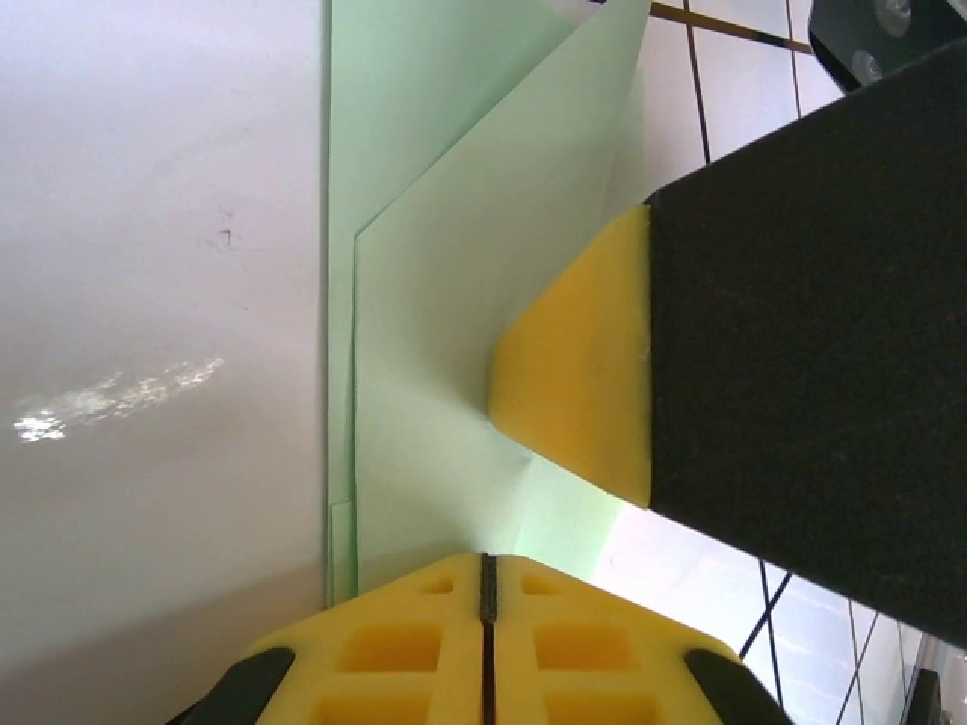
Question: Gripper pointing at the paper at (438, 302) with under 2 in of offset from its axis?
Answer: Yes.

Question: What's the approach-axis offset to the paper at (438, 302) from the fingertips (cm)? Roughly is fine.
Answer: 3

